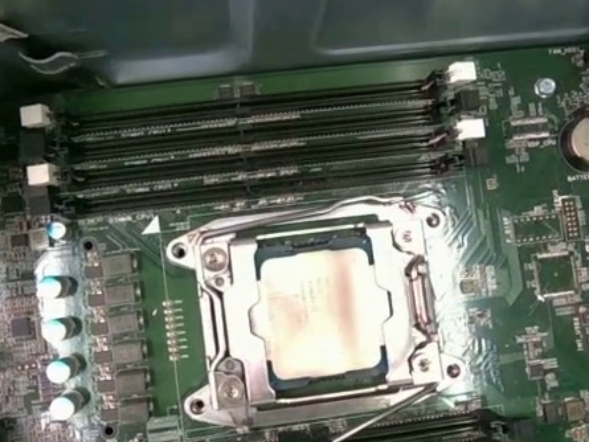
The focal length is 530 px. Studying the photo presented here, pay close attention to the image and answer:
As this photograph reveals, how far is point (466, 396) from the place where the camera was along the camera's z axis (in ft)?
0.632

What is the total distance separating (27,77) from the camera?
17.7cm

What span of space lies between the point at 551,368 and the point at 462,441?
44 mm

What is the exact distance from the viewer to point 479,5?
17.5 cm

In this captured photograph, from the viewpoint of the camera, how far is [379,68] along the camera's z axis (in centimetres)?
20.1

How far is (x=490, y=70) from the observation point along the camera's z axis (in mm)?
208

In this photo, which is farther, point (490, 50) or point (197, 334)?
point (490, 50)

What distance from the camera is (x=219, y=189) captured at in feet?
0.618

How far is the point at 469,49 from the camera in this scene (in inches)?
8.14

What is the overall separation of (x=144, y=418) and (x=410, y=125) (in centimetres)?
14.2

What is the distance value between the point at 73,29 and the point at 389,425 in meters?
0.169

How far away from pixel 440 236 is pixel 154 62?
4.79 inches

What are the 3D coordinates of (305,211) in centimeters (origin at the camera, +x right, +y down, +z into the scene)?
(0.4, -0.3, 19.2)

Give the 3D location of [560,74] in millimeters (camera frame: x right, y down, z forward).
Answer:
(104, -57, 211)

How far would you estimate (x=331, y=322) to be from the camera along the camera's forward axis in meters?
0.183

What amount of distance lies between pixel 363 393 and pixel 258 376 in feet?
0.126

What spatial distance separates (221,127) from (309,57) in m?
0.041

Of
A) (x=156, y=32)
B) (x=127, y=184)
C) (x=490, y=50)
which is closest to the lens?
(x=156, y=32)

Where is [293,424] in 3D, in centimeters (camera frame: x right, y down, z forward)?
(-0.1, 7.3, 18.6)

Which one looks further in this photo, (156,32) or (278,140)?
(278,140)

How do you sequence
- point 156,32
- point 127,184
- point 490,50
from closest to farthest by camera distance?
point 156,32, point 127,184, point 490,50

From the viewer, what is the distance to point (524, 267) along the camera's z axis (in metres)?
0.201
